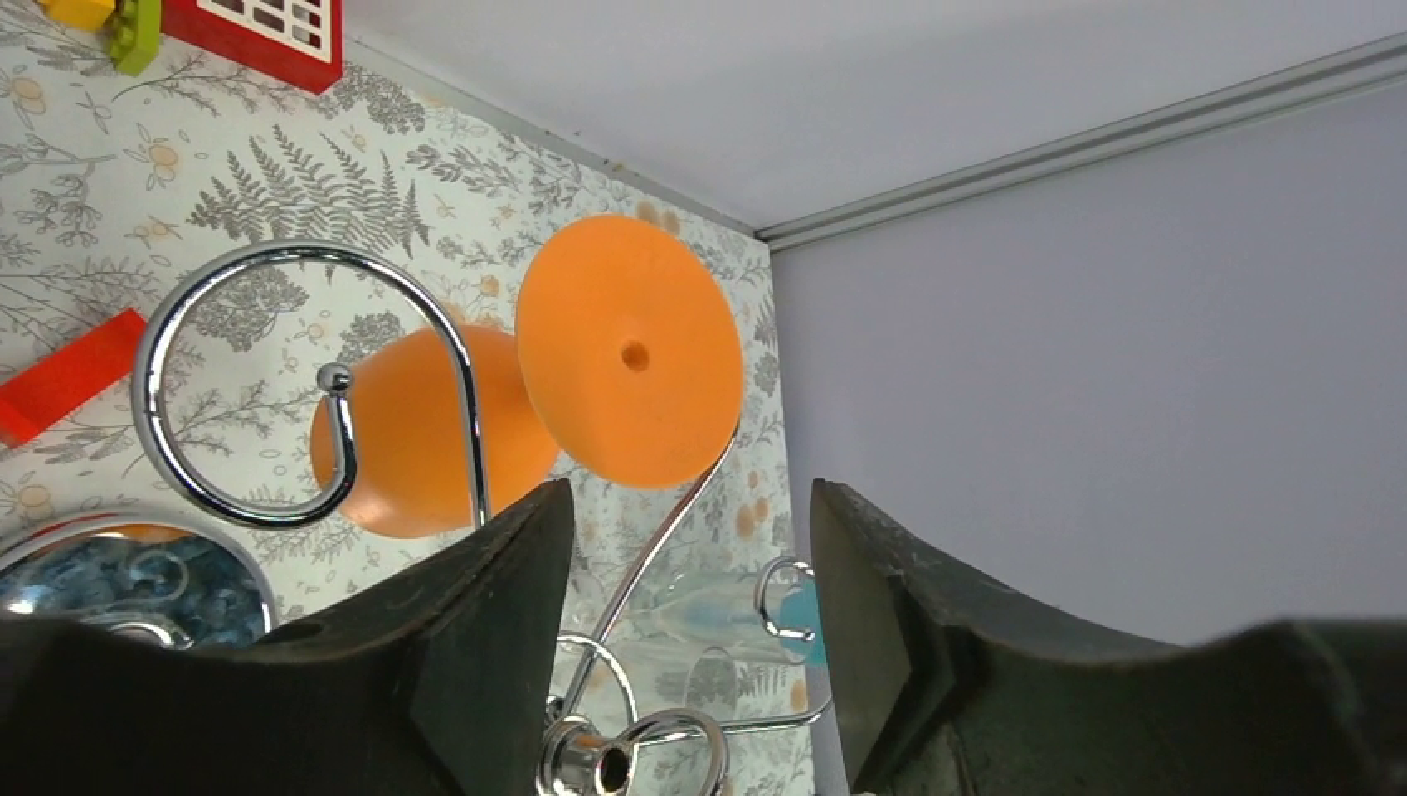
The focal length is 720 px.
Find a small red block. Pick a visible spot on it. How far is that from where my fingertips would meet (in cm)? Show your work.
Where the fingertips would meet: at (696, 495), depth: about 14.9 cm
Small red block: at (90, 364), depth: about 34.8 cm
Ahead = object depth - fingertip depth = 34.8 - 14.9 = 19.9 cm
Right of the fingertips: about -30.2 cm
Down from the fingertips: about -3.9 cm
Distance = sqrt(ahead^2 + right^2 + down^2) = sqrt(19.9^2 + (-30.2)^2 + (-3.9)^2) = 36.4 cm
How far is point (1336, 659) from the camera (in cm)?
3.2
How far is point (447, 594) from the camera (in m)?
0.085
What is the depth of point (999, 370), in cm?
80.8
